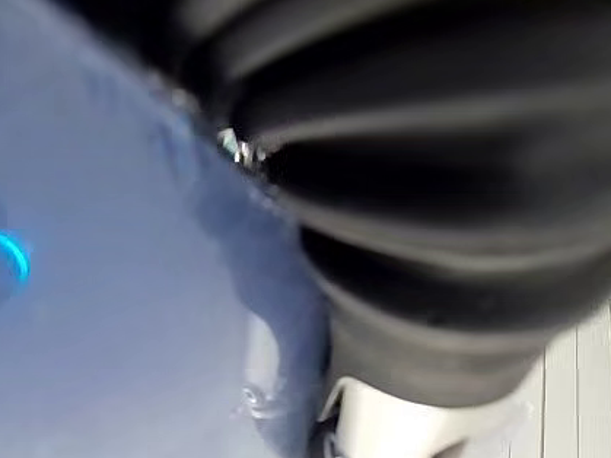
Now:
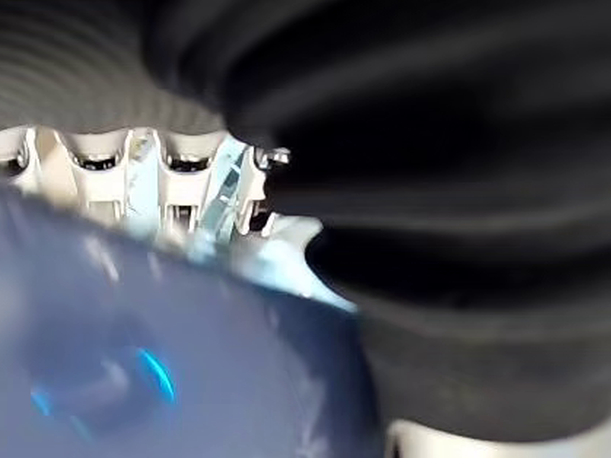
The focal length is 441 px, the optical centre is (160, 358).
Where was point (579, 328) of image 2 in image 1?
on the gripper
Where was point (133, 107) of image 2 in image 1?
moved
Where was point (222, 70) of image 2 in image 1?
on the gripper
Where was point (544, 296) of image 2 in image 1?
on the gripper
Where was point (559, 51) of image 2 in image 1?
on the gripper
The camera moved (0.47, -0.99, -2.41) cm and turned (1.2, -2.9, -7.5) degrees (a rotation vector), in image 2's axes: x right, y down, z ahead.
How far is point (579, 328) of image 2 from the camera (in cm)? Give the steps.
In image 1: it moves with the camera, so can't triangulate
Depth by eye ≈ 5.5 cm
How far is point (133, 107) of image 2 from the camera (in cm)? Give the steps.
In image 1: it moved, so can't triangulate
Depth by eye ≈ 6.4 cm
